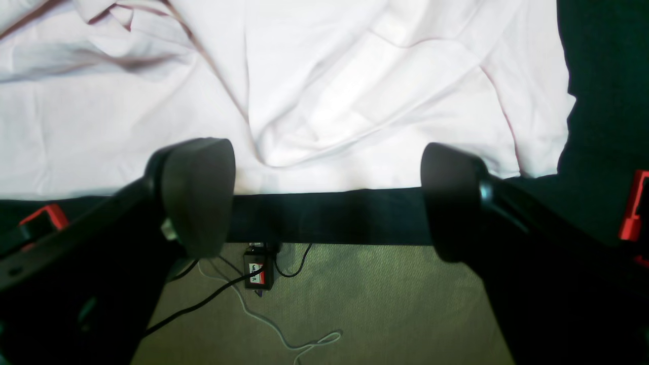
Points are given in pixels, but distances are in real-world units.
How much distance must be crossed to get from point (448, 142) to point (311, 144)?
0.292 ft

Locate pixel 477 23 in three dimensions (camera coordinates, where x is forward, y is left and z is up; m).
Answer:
(0.146, -0.081, 0.085)

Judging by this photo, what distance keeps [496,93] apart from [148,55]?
0.210m

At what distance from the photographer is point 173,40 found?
168mm

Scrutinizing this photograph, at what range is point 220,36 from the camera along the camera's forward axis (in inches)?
6.01

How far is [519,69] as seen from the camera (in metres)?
0.171

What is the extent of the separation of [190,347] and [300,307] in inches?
18.52

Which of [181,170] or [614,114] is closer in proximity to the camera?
[181,170]

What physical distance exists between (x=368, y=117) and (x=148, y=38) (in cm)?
13.4

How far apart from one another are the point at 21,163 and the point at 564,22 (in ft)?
1.333

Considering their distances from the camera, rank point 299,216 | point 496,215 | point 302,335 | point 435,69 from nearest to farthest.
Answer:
point 496,215, point 435,69, point 299,216, point 302,335

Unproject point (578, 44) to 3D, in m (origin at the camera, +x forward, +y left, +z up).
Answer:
(0.196, -0.182, 0.099)

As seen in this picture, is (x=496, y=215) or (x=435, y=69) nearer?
(x=496, y=215)

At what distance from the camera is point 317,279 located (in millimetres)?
965

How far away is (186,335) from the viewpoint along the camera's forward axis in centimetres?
104.8

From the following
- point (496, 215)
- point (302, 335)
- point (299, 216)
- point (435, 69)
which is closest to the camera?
point (496, 215)

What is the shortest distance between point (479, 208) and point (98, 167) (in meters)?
0.238

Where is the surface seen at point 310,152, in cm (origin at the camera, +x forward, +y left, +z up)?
(17.2, 0.9, 1.9)

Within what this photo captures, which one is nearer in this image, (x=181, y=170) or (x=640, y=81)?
(x=181, y=170)

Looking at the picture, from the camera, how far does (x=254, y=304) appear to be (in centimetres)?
100.2

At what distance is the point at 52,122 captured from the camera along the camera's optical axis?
198 millimetres

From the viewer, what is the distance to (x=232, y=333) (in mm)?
1031

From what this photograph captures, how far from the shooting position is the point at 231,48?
154mm
